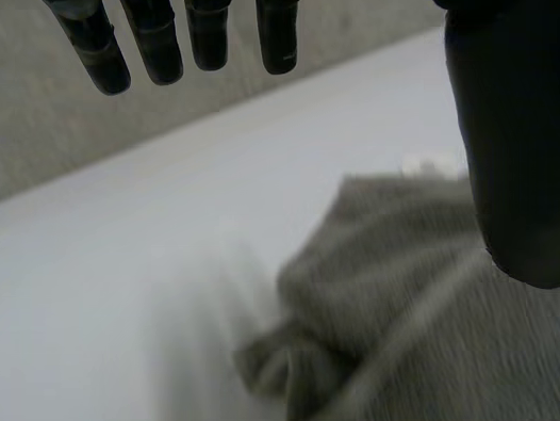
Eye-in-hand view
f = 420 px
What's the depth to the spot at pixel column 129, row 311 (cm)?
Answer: approx. 34 centimeters
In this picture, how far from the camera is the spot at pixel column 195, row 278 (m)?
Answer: approx. 0.35 meters
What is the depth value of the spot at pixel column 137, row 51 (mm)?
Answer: approx. 650 millimeters
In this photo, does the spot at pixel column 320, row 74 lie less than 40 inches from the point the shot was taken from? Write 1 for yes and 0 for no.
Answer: 1
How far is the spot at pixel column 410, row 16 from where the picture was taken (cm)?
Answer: approx. 81 centimeters
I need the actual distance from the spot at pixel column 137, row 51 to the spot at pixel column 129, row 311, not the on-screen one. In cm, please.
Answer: approx. 46 centimeters
